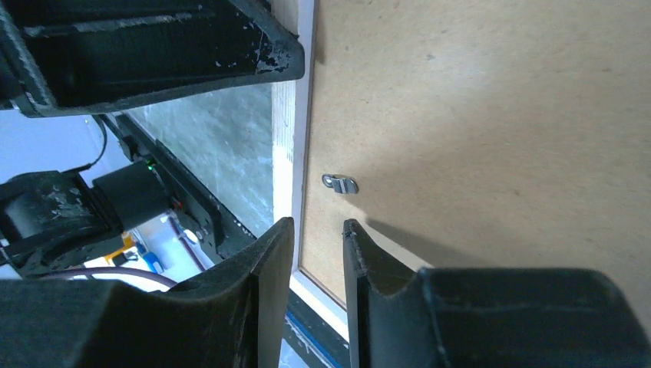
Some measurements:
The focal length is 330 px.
<question>Work out how far the spot at (x=191, y=201) is from the camera's viewpoint. Reply in plain English.</question>
<answer>As far as I can tell, the spot at (x=191, y=201) is 33.1 cm from the camera.</answer>
<question>What's the range from the camera to the spot at (x=262, y=157)? Reply in plain English.</question>
<answer>The distance from the camera to the spot at (x=262, y=157) is 21.9 cm.</answer>
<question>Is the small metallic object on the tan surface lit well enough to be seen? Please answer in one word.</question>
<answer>Yes</answer>
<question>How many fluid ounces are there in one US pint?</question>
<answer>There are 16 US fluid ounces in one US pint.</answer>
<question>How far does the brown backing board at (x=476, y=115) lie from the point of view of this shot? Reply in plain English.</question>
<answer>The brown backing board at (x=476, y=115) has a depth from the camera of 10.0 cm.</answer>
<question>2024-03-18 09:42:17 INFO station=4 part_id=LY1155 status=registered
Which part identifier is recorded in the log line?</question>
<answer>The recorded part identifier is LY1155.</answer>
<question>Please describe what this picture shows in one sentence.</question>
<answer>The picture shows a black two-fingered gripper above a tan board with a pale edge, on which a small silver metallic object lies, with black equipment and cables visible to the left.</answer>
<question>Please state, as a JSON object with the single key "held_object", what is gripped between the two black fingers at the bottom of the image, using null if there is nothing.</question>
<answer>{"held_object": null}</answer>
<question>Let me know the depth of the spot at (x=87, y=152). Reply in plain English.</question>
<answer>Relative to the camera, the spot at (x=87, y=152) sits at a depth of 57.5 cm.</answer>
